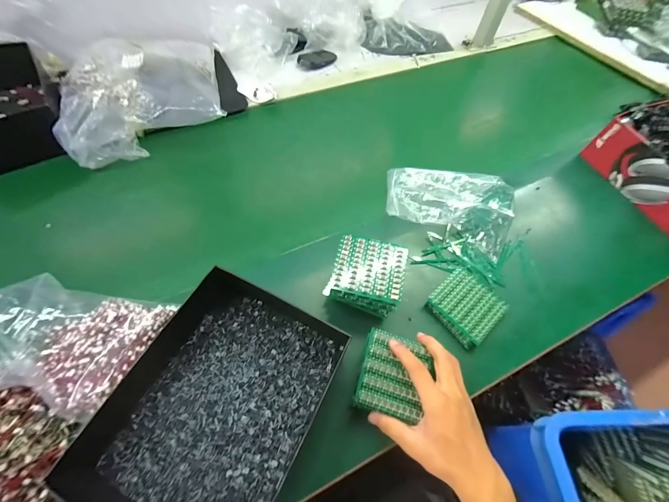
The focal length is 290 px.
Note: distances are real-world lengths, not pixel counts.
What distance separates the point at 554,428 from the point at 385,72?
2.772ft

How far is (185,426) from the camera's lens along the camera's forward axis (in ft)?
0.972

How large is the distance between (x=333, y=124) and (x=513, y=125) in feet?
1.895

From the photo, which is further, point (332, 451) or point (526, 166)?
point (526, 166)

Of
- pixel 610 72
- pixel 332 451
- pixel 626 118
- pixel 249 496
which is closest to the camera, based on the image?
pixel 249 496

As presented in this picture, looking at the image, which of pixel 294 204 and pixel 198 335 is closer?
pixel 198 335

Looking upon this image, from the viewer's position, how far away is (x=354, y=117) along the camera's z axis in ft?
2.695

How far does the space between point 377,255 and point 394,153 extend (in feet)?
2.156

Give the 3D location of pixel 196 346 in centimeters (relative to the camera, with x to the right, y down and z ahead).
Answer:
(-16.4, 11.4, 34.5)

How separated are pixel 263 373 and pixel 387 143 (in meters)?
0.793

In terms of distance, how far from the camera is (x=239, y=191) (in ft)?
2.224

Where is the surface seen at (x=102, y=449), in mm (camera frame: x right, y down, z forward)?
(-235, 201, 293)

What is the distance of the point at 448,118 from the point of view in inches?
36.64

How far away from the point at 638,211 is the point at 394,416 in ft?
2.037

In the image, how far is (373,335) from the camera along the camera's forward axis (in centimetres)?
36.8

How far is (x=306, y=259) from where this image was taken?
77.0 cm

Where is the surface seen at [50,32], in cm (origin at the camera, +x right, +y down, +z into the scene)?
(-69.5, -53.6, 70.8)

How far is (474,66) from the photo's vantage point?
0.869 meters

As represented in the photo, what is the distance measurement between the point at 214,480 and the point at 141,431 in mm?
96

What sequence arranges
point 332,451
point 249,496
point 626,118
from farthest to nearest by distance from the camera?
point 626,118 > point 332,451 > point 249,496

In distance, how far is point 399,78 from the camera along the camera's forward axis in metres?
0.822

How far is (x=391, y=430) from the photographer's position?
1.048 ft

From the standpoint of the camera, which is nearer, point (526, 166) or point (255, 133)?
point (255, 133)
